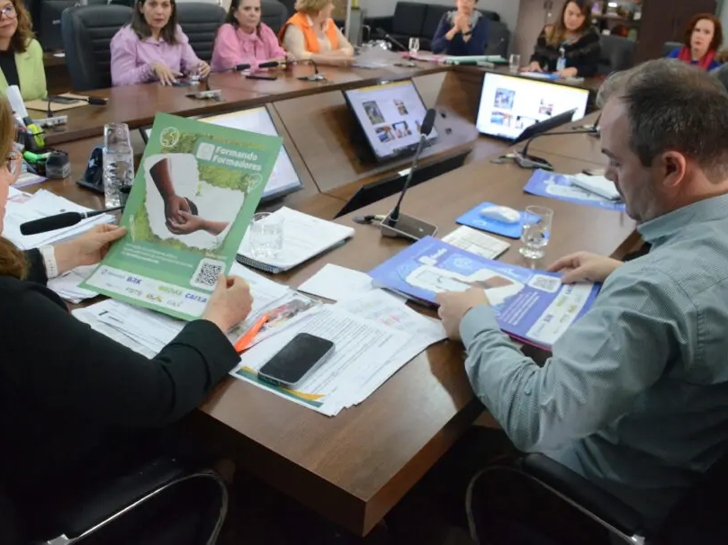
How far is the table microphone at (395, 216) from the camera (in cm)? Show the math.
Opposite edges: (435, 110), (385, 230)
Physical size across the line of sight: about 31.6 cm
Apparent size = sqrt((435 - 385)^2 + (230 - 110)^2) = 130 px
Focal length: about 680 px
Distance from the camera = focal length * physical size / apparent size = 680 * 31.6 / 130 = 165.3 cm
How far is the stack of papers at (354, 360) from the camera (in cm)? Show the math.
Opposite edges: (234, 375), (444, 335)
Physical size across the line of sight: about 35.9 cm
Apparent size = sqrt((444 - 234)^2 + (375 - 335)^2) = 214 px
Distance from the camera = focal length * physical size / apparent size = 680 * 35.9 / 214 = 114.1 cm
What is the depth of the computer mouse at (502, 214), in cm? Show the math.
Opposite edges: (481, 209), (521, 217)
Physical size across the line of sight: about 10.8 cm
Apparent size = sqrt((521 - 481)^2 + (217 - 209)^2) = 41 px
Distance from the camera = focal length * physical size / apparent size = 680 * 10.8 / 41 = 179.1 cm
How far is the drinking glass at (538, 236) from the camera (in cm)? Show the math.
Opposite edges: (542, 206), (532, 261)
Physical size across the line of sight: about 13.4 cm
Apparent size = sqrt((542 - 532)^2 + (261 - 206)^2) = 56 px
Distance from the camera = focal length * physical size / apparent size = 680 * 13.4 / 56 = 162.7 cm
